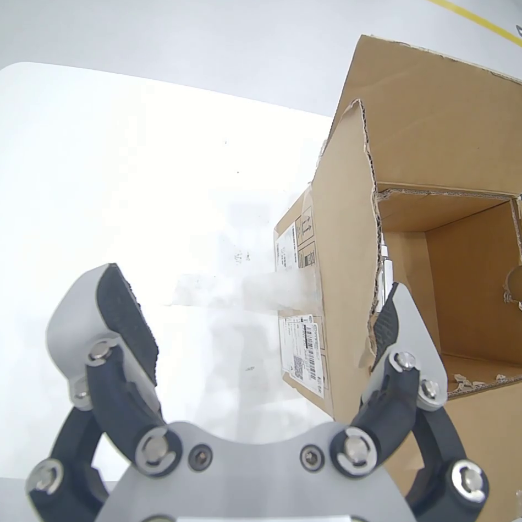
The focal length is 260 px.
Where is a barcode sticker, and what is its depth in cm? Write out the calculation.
Location: (302, 360)
Edge pixels: (296, 316), (304, 386)
Span in pixels = sqrt((304 - 296)^2 + (386 - 316)^2) = 70 px
Physical span: about 8.1 cm
Depth = focal length * physical span / span in pixels = 260 * 8.1 / 70 = 30.1 cm
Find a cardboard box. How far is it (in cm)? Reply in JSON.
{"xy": [434, 149], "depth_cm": 26.4}
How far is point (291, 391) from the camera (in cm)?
39.2
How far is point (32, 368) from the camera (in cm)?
32.0
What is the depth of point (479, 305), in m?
0.396
